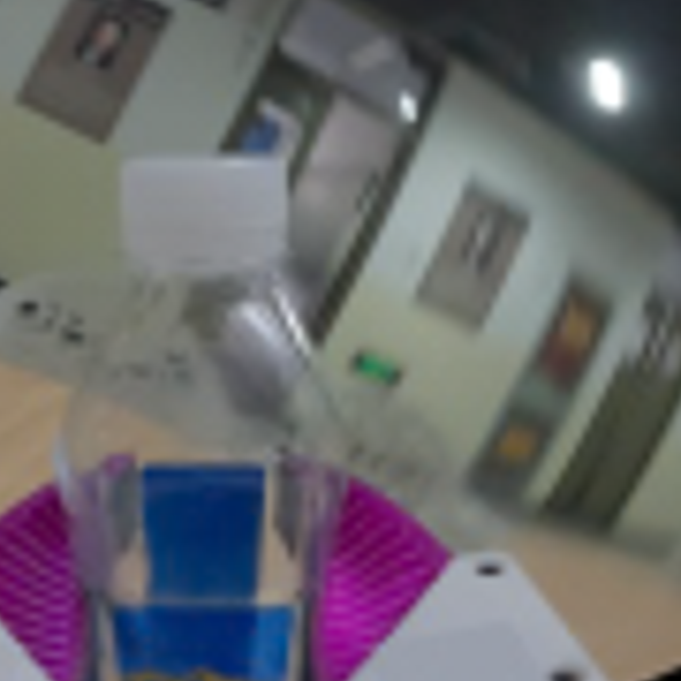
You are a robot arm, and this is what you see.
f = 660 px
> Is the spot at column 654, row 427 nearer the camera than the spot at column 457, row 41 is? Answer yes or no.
no
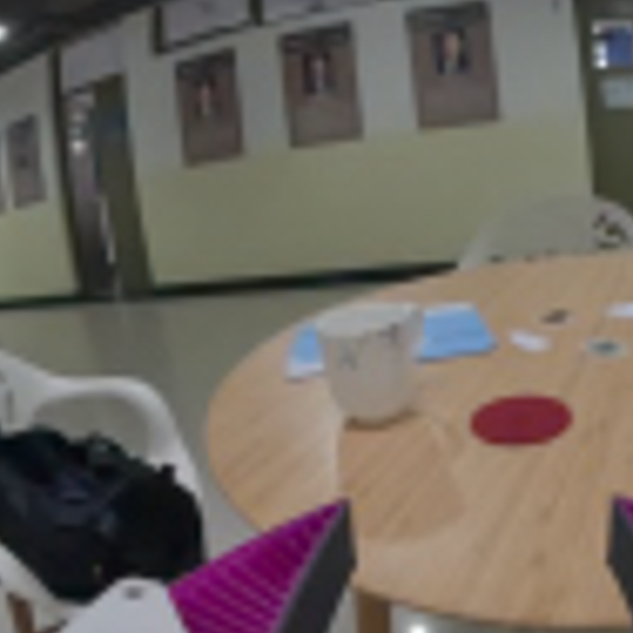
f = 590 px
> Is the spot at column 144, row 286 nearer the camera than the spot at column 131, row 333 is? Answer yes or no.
no
